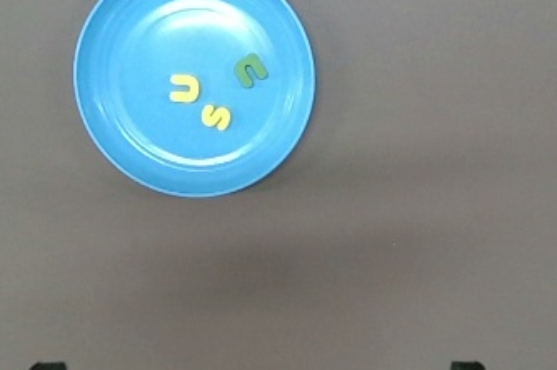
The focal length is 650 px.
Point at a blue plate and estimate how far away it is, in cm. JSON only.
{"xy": [194, 67], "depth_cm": 54.7}
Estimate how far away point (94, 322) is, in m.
0.59
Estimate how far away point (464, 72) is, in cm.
55.8
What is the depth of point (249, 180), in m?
0.55
